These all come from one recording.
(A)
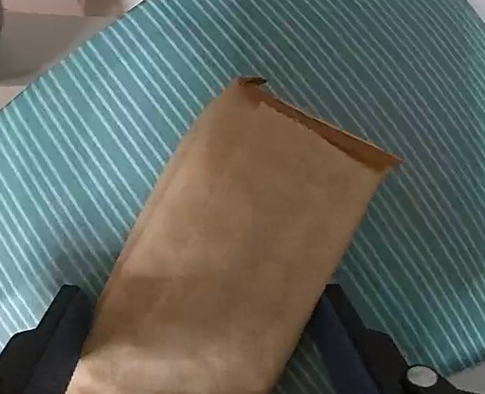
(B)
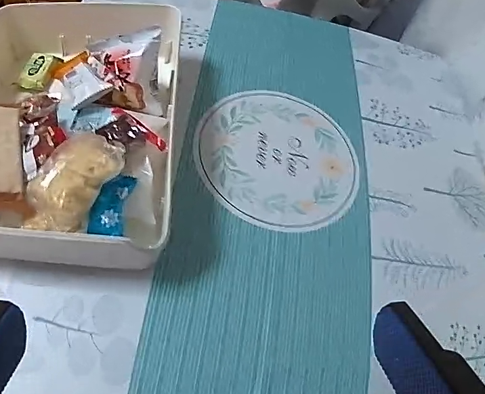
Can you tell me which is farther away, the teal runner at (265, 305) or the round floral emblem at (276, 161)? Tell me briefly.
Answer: I'd go with the round floral emblem.
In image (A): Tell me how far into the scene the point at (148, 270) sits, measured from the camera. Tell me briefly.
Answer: About 10.4 cm from the camera.
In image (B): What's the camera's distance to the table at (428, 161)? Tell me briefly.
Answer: Depth: 54.2 cm.
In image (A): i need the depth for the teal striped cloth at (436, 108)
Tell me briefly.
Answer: Looks like 12.3 cm.
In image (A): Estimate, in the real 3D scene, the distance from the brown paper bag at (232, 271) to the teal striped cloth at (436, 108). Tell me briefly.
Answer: The distance is about 8.2 cm.
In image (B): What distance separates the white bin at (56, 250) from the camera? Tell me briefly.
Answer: That's 32.5 cm.
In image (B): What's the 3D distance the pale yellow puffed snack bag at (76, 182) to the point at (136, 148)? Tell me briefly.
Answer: Best guess: 8.3 cm.
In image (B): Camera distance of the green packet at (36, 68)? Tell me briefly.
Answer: Close to 46.9 cm.
